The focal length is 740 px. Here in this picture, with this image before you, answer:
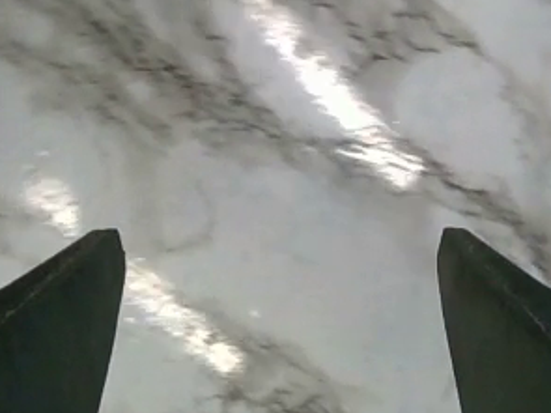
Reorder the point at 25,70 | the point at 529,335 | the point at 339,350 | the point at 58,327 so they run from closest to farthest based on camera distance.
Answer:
the point at 529,335, the point at 58,327, the point at 25,70, the point at 339,350

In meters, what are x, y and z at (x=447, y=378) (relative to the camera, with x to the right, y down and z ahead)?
(0.076, 0.075, 0.327)

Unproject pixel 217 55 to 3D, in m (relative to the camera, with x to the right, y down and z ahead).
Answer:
(-0.021, -0.055, 0.266)

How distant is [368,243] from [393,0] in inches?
3.82

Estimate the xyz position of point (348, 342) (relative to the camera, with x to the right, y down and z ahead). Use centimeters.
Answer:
(3.1, 5.7, 31.2)

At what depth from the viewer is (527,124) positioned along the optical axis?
11.61 inches

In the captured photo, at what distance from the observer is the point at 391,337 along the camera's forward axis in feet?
1.035

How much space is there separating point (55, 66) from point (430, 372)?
0.201 metres

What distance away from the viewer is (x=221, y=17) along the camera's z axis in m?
0.262

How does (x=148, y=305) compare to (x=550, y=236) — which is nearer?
(x=148, y=305)

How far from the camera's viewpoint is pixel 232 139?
0.277 m

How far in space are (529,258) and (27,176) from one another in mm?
208

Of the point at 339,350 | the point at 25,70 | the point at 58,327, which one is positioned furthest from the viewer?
the point at 339,350

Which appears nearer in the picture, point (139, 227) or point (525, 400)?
point (525, 400)

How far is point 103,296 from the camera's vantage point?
0.458 feet

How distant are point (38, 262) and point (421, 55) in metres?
0.165

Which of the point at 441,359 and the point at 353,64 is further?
the point at 441,359

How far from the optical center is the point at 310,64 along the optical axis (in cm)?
27.2

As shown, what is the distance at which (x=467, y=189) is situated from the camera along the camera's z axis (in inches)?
11.79

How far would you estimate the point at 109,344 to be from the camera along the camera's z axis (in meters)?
0.145

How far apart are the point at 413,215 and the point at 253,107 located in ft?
0.265

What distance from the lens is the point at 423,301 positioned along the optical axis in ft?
1.024

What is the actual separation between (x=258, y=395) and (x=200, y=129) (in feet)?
0.380
